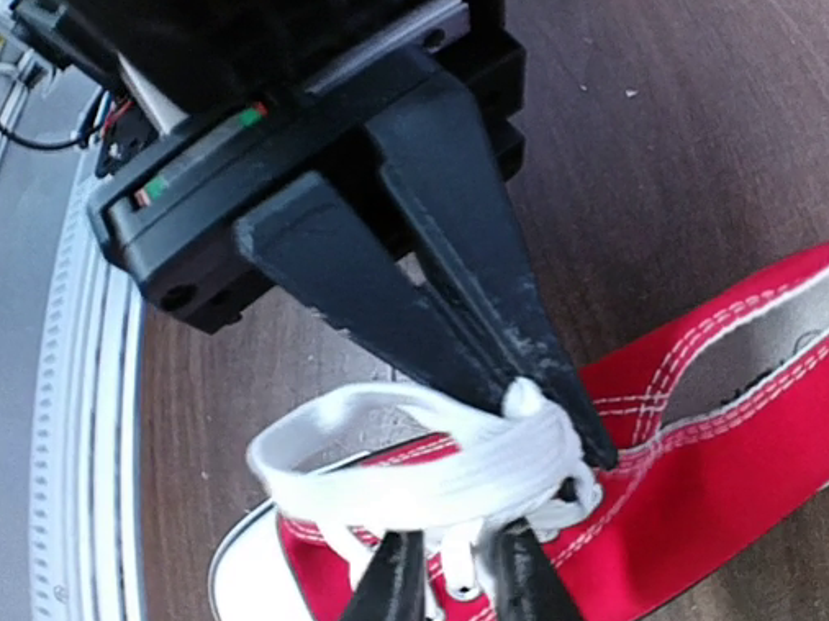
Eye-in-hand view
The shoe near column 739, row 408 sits 73 millimeters from the gripper's fingertips.
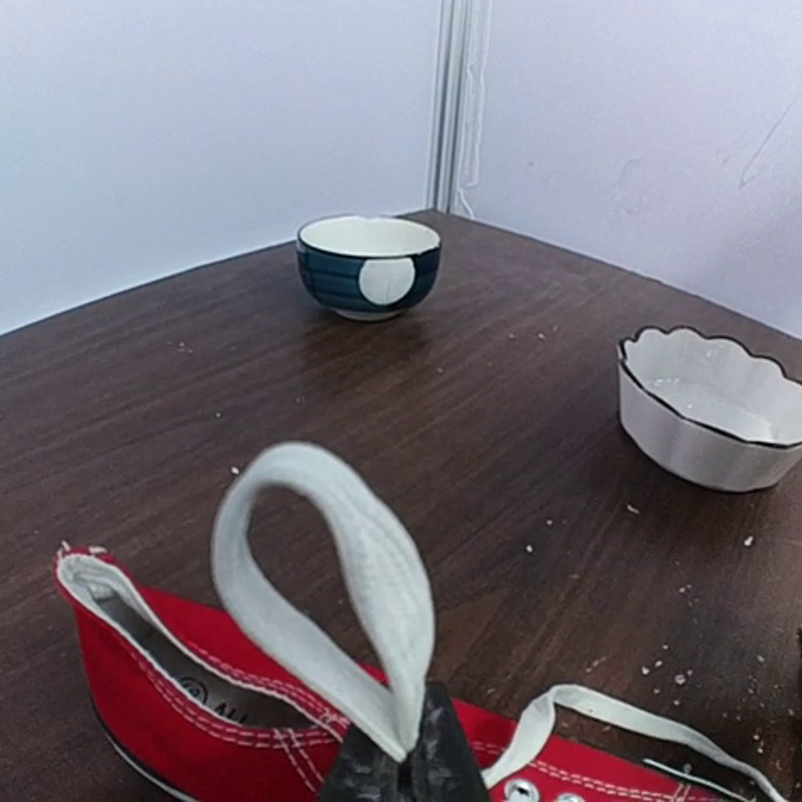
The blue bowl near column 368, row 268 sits 331 millimeters from the gripper's fingertips.
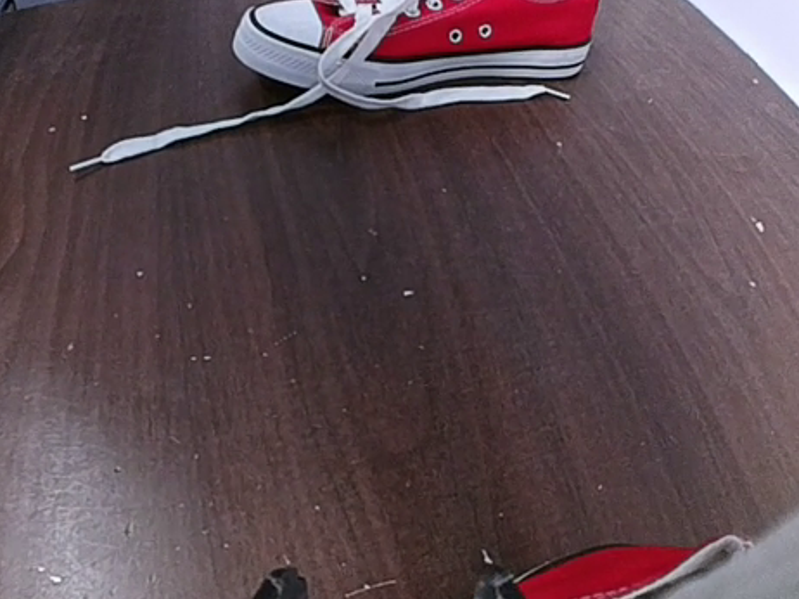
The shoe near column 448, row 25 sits 322 millimeters from the gripper's fingertips.
